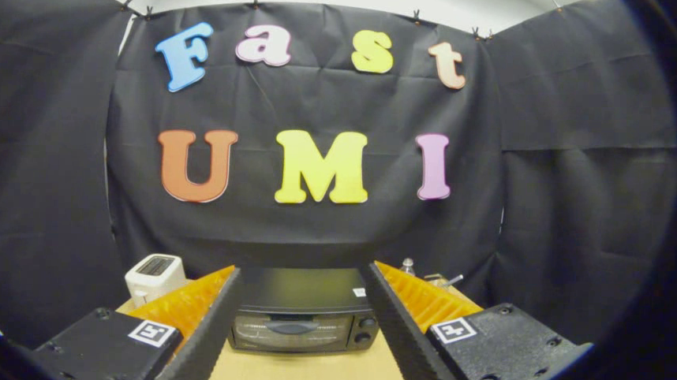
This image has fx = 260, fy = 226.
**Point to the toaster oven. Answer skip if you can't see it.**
x=302, y=318

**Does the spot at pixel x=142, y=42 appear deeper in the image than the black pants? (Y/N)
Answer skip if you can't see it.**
skip

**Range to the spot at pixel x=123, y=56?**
about 0.675 metres

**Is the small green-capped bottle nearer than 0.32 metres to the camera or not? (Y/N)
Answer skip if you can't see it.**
skip

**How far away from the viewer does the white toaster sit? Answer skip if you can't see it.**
about 0.506 metres

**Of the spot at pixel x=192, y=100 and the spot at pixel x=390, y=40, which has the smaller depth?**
the spot at pixel x=192, y=100

